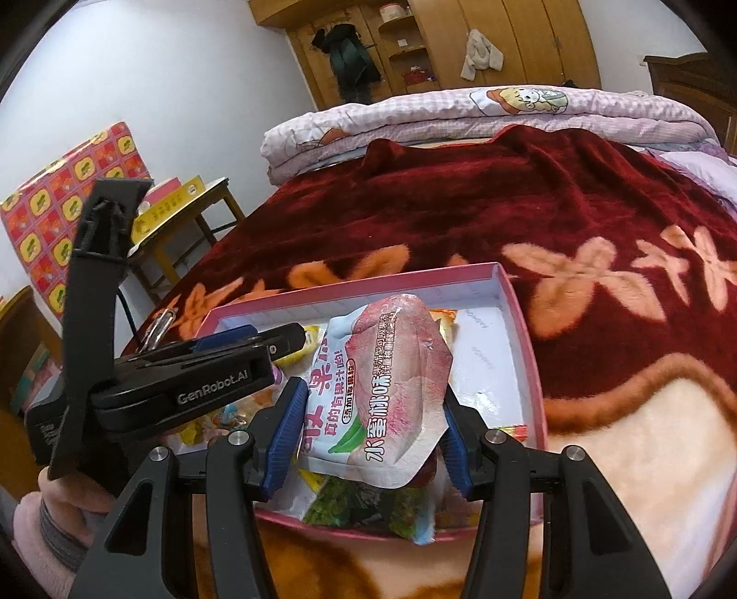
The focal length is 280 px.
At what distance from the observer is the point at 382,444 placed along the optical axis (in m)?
0.086

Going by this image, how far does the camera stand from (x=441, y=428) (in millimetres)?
87

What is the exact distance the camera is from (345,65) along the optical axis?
213.4 cm

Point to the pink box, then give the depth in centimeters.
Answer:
[525,332], 14.4 centimeters

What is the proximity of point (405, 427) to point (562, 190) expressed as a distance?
0.403m

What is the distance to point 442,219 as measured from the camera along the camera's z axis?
0.345 metres

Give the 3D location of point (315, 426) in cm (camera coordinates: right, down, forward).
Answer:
(-2.1, 4.5, 10.2)

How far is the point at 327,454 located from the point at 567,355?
0.164 m

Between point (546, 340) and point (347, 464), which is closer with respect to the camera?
point (347, 464)

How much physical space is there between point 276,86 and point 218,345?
301.9 centimetres

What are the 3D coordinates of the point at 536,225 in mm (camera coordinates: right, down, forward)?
(194, -98, 277)

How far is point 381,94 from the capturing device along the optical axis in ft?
8.016

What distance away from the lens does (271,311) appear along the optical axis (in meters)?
0.258

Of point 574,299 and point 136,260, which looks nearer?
point 574,299

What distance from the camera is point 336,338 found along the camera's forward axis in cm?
12.1

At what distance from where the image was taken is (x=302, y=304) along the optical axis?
247mm

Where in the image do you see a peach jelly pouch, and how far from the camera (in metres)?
(382,392), 0.093 metres

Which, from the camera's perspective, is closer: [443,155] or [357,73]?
[443,155]

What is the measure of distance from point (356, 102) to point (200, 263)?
2923 millimetres
